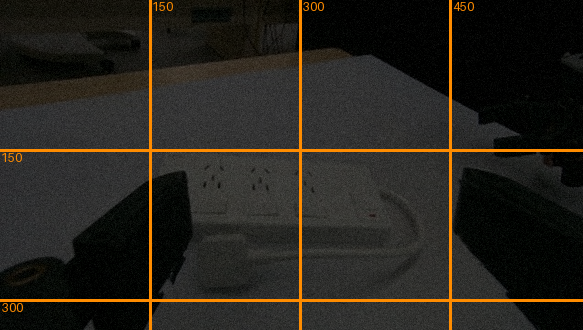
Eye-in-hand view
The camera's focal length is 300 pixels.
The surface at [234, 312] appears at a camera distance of 8.4 inches.
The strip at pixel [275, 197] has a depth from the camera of 10.7 inches.
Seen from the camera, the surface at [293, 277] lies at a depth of 9.6 inches.
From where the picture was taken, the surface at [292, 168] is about 12.1 inches away.
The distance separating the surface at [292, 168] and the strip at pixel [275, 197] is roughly 1.8 inches.
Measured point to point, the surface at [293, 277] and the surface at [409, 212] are 5.8 inches apart.
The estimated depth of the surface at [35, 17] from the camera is 44.3 inches.
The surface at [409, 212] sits 12.3 inches from the camera.
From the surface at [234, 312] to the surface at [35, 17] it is 57.6 inches.
